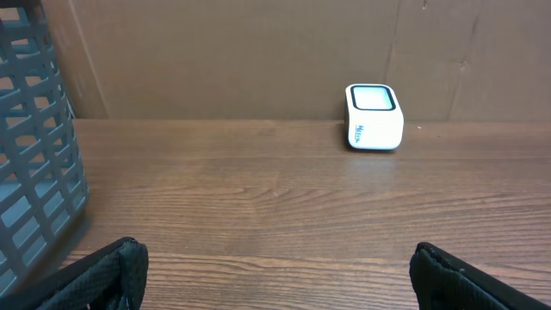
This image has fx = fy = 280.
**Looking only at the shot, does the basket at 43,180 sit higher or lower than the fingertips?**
Higher.

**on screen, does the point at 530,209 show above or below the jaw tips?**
Above.

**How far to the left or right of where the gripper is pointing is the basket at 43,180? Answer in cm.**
Left: 21.9cm.

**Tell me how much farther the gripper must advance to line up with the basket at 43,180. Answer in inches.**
6.0in.

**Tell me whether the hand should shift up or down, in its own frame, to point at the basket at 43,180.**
Down.

